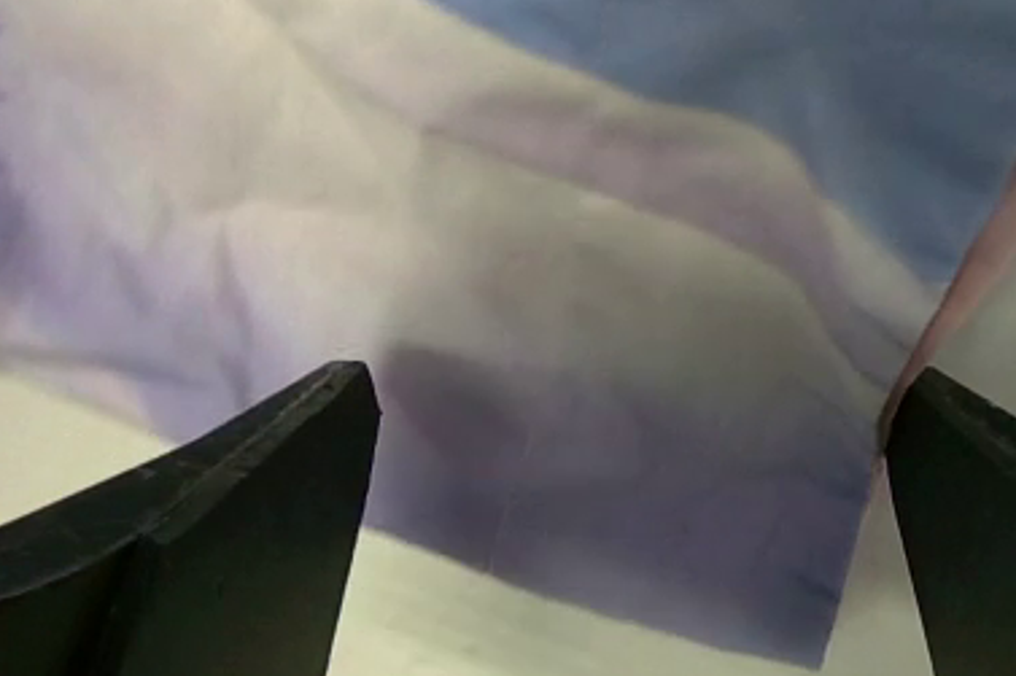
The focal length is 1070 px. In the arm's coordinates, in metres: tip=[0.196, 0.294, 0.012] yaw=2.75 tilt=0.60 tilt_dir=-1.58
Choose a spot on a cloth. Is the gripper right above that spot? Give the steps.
Cloth: at (540, 6)
Where the gripper would land: (633, 371)
Gap right in the picture ~ -0.011 m
Gap up in the picture ~ 0.052 m
Picture right, in the arm's axes = (cos(yaw), sin(yaw)) = (cos(2.75), sin(2.75)) = (-0.924, 0.382)
Picture up, in the arm's axes = (-sin(yaw), cos(yaw)) = (-0.382, -0.924)
Move = gap right * picture right + gap up * picture up = -0.011 * (-0.924, 0.382) + 0.052 * (-0.382, -0.924) = (-0.010, -0.052) m
Goal = tip + move = (0.196, 0.294) + (-0.010, -0.052) = (0.186, 0.242) m
Length of the move = sqrt((-0.010)**2 + (-0.052)**2) = 0.053 m
Lined up (within 0.02 m)? 0.053 >= 0.02, so no
